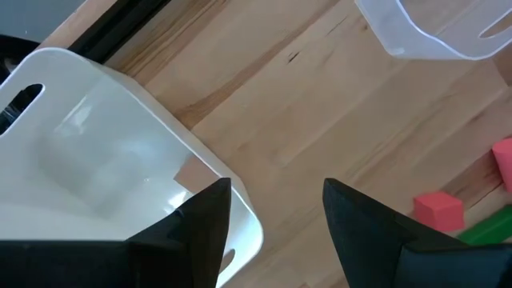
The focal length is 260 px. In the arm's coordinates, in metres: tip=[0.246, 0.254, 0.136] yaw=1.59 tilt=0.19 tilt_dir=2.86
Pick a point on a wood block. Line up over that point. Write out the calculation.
Wood block: at (196, 176)
Spot straight below the gripper: (260, 140)
Offset right in the picture: about -0.060 m
Offset up in the picture: about -0.028 m
Picture right, in the arm's axes = (cos(yaw), sin(yaw)) = (cos(1.59), sin(1.59)) = (-0.019, 1.000)
Picture up, in the arm's axes = (-sin(yaw), cos(yaw)) = (-1.000, -0.019)
Move = offset right * picture right + offset up * picture up = -0.060 * (-0.019, 1.000) + (-0.028) * (-1.000, -0.019) = (0.029, -0.059) m
Goal = tip + move = (0.246, 0.254) + (0.029, -0.059) = (0.275, 0.195) m
Distance to move = sqrt(0.029^2 + (-0.059)^2) = 0.066 m
Lined up before the move (within 0.02 m)? 0.066 >= 0.02, so no
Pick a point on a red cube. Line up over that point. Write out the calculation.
Red cube: at (438, 207)
Spot straight below the gripper: (260, 140)
Offset right in the picture: about 0.178 m
Offset up in the picture: about -0.066 m
Picture right, in the arm's axes = (cos(yaw), sin(yaw)) = (cos(1.59), sin(1.59)) = (-0.019, 1.000)
Picture up, in the arm's axes = (-sin(yaw), cos(yaw)) = (-1.000, -0.019)
Move = offset right * picture right + offset up * picture up = 0.178 * (-0.019, 1.000) + (-0.066) * (-1.000, -0.019) = (0.063, 0.179) m
Goal = tip + move = (0.246, 0.254) + (0.063, 0.179) = (0.309, 0.433) m
Distance to move = sqrt(0.063^2 + 0.179^2) = 0.190 m
Lined up before the move (within 0.02 m)? 0.190 >= 0.02, so no
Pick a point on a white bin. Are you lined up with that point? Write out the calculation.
White bin: at (382, 14)
Spot straight below the gripper: (260, 140)
Offset right in the picture: about 0.113 m
Offset up in the picture: about 0.119 m
Picture right, in the arm's axes = (cos(yaw), sin(yaw)) = (cos(1.59), sin(1.59)) = (-0.019, 1.000)
Picture up, in the arm's axes = (-sin(yaw), cos(yaw)) = (-1.000, -0.019)
Move = offset right * picture right + offset up * picture up = 0.113 * (-0.019, 1.000) + 0.119 * (-1.000, -0.019) = (-0.121, 0.111) m
Goal = tip + move = (0.246, 0.254) + (-0.121, 0.111) = (0.125, 0.365) m
Distance to move = sqrt((-0.121)^2 + 0.111^2) = 0.164 m
Lined up (within 0.02 m)? 0.164 >= 0.02, so no
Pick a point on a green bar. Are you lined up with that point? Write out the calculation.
Green bar: at (491, 231)
Spot straight below the gripper: (260, 140)
Offset right in the picture: about 0.254 m
Offset up in the picture: about -0.102 m
Picture right, in the arm's axes = (cos(yaw), sin(yaw)) = (cos(1.59), sin(1.59)) = (-0.019, 1.000)
Picture up, in the arm's axes = (-sin(yaw), cos(yaw)) = (-1.000, -0.019)
Move = offset right * picture right + offset up * picture up = 0.254 * (-0.019, 1.000) + (-0.102) * (-1.000, -0.019) = (0.097, 0.256) m
Goal = tip + move = (0.246, 0.254) + (0.097, 0.256) = (0.343, 0.510) m
Distance to move = sqrt(0.097^2 + 0.256^2) = 0.274 m
Lined up (within 0.02 m)? 0.274 >= 0.02, so no
